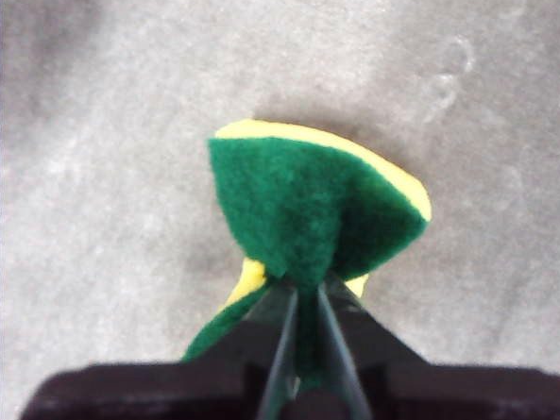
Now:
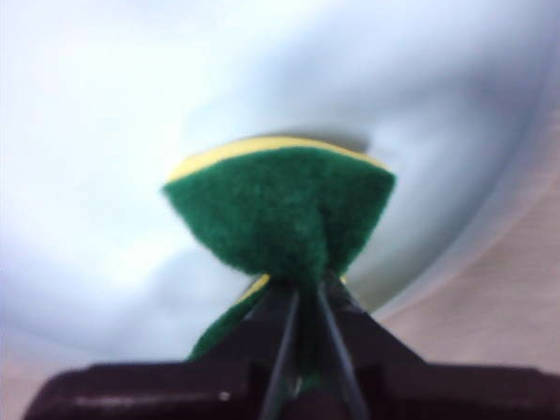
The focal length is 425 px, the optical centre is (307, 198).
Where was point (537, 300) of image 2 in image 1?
hidden
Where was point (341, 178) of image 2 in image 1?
moved
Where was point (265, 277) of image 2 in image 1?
moved
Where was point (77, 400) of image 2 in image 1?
on the gripper
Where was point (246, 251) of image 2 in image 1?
moved
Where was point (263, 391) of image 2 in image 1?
on the gripper
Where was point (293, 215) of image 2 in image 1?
moved
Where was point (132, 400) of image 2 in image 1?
on the gripper
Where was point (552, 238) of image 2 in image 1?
[490, 276]
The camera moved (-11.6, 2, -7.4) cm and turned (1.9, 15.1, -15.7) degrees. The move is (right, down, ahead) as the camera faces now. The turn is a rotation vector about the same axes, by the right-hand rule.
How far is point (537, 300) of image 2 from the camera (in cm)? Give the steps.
Same point in image 1: hidden, so can't triangulate
Depth by eye ≈ 22.5 cm
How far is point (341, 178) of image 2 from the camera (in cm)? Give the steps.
Same point in image 1: it moved, so can't triangulate
Depth by eye ≈ 13.8 cm
